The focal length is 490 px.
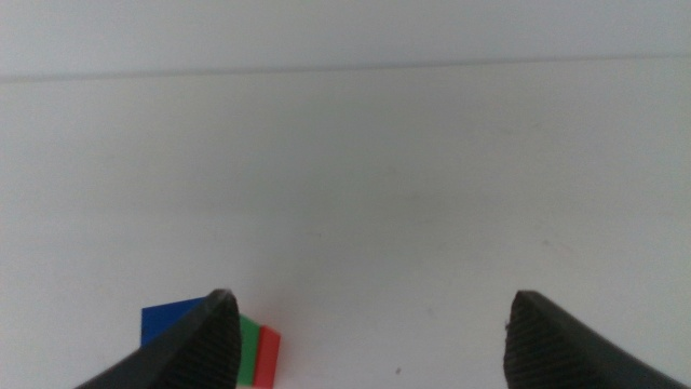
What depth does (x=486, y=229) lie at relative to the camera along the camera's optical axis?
0.49 m

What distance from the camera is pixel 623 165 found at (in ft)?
1.63

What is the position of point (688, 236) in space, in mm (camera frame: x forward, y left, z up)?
(456, -327, -36)

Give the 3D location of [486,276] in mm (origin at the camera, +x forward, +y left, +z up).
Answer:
(467, -141, -75)

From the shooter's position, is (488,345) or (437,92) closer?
(488,345)

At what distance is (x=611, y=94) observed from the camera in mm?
536

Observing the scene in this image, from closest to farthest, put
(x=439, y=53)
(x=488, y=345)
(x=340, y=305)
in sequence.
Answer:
1. (x=488, y=345)
2. (x=340, y=305)
3. (x=439, y=53)

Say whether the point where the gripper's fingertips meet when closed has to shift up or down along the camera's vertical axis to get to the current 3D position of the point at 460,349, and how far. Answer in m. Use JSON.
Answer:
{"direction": "down", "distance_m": 0.105}

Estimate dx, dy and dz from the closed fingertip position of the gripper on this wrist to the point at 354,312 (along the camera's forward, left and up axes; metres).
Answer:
(0.349, -0.008, -0.079)

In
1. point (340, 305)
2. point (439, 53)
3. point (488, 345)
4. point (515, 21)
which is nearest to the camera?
point (488, 345)

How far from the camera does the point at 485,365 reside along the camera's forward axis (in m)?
0.43

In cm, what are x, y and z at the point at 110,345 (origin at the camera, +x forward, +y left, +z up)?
(49.0, 22.7, -14.8)

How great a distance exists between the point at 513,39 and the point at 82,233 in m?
0.53

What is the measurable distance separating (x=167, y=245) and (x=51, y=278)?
13.1 centimetres

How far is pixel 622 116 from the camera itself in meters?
0.52

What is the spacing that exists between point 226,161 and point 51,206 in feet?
0.69

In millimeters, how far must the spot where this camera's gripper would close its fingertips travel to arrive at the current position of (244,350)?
282

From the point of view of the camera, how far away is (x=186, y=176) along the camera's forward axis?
0.56 m

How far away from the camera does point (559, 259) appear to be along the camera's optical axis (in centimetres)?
46.4

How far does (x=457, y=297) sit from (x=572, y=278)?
107 mm

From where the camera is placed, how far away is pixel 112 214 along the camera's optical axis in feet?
1.82

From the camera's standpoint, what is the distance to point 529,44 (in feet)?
1.79

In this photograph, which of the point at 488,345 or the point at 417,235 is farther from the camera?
the point at 417,235

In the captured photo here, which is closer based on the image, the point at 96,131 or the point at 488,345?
the point at 488,345

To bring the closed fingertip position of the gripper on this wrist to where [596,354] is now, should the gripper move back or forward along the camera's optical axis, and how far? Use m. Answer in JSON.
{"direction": "back", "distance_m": 0.033}

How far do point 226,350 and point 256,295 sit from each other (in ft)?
1.27

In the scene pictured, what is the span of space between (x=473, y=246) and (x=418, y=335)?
4.05 inches
